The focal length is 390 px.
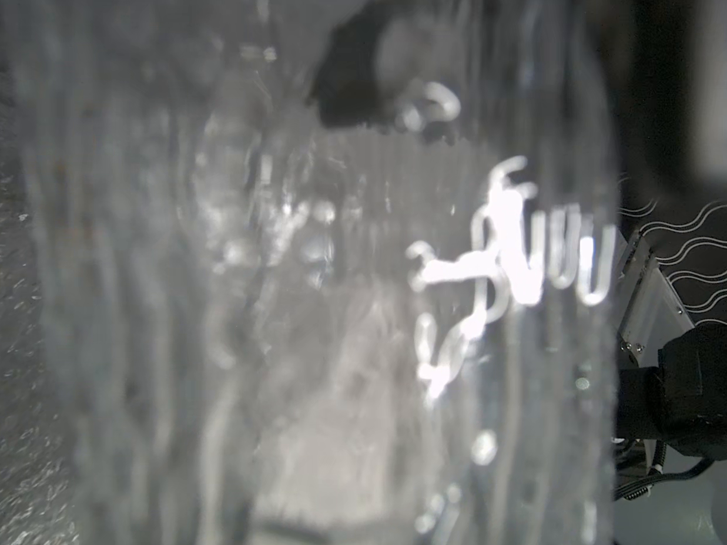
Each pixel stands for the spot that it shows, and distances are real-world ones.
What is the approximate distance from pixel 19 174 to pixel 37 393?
0.111m

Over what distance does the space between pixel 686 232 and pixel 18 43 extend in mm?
730

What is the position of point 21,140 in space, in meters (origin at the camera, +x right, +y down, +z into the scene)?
(-0.188, -0.068, 0.221)

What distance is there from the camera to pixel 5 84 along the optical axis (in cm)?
22.4

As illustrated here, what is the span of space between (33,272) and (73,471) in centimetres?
9.8

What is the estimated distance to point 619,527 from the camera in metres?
0.378

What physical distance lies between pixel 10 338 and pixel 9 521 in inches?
3.10

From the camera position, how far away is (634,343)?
493 mm

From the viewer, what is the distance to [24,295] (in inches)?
8.01

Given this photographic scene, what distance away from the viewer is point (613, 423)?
15.17 inches

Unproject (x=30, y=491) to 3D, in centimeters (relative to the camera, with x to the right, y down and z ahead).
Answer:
(-15.7, 9.7, 18.4)

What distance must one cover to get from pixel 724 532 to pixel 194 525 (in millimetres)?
611

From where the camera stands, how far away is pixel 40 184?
0.220 m

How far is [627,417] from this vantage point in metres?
0.370

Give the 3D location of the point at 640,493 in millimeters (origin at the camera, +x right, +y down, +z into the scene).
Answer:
(288, 215, 401)

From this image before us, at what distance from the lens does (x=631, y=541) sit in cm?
38.1

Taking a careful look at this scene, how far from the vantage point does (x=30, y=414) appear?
0.629ft
